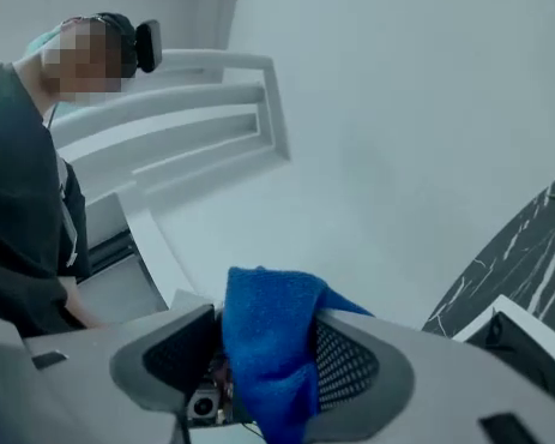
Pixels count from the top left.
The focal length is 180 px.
depth to the surface at (x=349, y=341):
6 cm.
the surface at (x=324, y=352) depth:
8 cm.
farther of the surface at (x=257, y=358) and the surface at (x=187, y=354):
The surface at (x=257, y=358).
further back: the surface at (x=219, y=348) or the surface at (x=382, y=323):
The surface at (x=219, y=348).
camera range to the surface at (x=338, y=341):
7 cm.
distance between the surface at (x=324, y=352) and the surface at (x=338, y=341):
2 cm.
